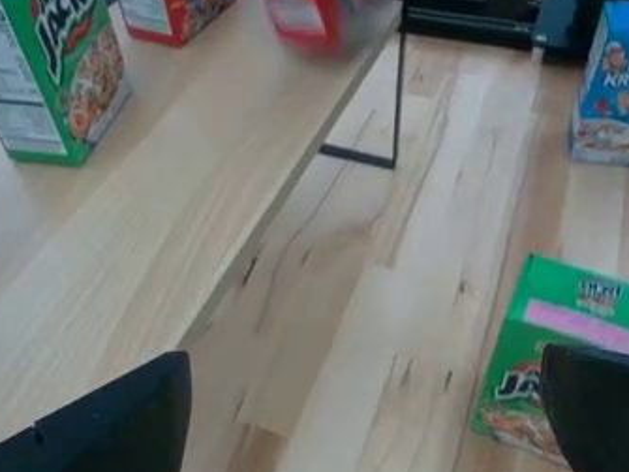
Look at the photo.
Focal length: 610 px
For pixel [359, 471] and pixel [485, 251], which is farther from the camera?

pixel [485, 251]

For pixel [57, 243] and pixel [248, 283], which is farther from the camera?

pixel [248, 283]

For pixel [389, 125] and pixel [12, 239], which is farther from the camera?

pixel [389, 125]

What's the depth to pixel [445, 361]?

401 mm

